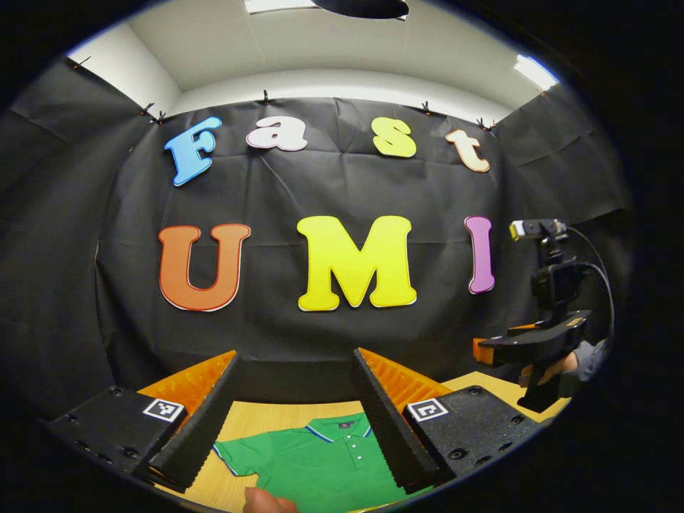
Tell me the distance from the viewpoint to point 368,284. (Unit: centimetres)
Approx. 61.2 centimetres.
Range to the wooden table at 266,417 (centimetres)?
Approx. 41.7 centimetres.
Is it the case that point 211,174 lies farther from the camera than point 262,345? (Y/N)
Y.
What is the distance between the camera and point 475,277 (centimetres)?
Approx. 63.2 centimetres.
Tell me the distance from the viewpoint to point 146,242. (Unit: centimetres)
Approx. 53.7 centimetres.
